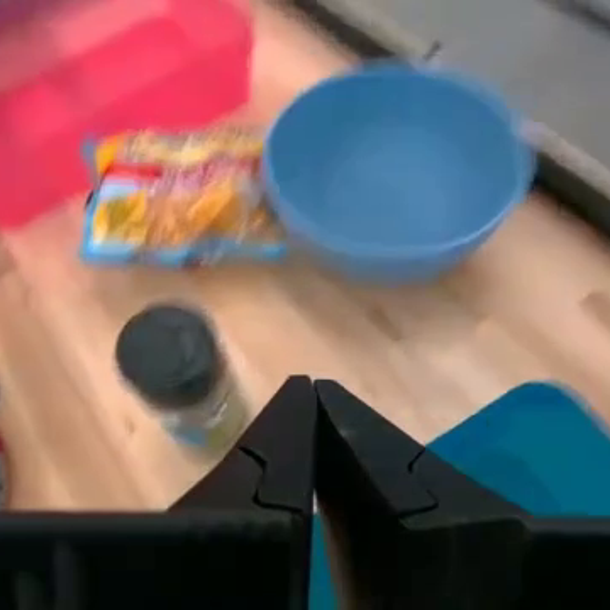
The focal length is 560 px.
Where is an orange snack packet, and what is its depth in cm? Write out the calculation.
Pixel: (178, 194)
Edges: (183, 134), (183, 265)
Size in the image = 265 − 134 = 131 px
True size ≈ 8.9 cm
Distance from the camera = focal length × true size / size in the image = 560 × 8.9 / 131 = 38.0 cm
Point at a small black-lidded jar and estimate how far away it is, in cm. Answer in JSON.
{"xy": [171, 366], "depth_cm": 23.0}
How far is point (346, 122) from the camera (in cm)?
37.3
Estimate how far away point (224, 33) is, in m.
0.44
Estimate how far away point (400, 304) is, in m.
0.35
